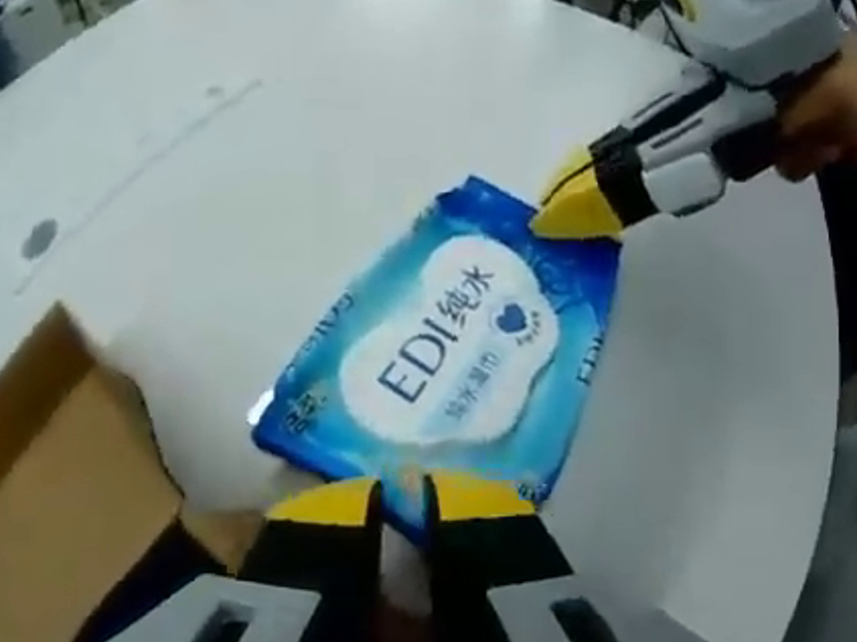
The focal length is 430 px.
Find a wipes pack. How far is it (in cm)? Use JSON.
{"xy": [450, 347], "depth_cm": 17.7}
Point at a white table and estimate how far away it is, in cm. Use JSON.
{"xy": [248, 108], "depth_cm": 33.5}
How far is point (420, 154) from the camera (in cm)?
29.7
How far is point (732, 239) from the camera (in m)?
0.26
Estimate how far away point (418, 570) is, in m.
0.15
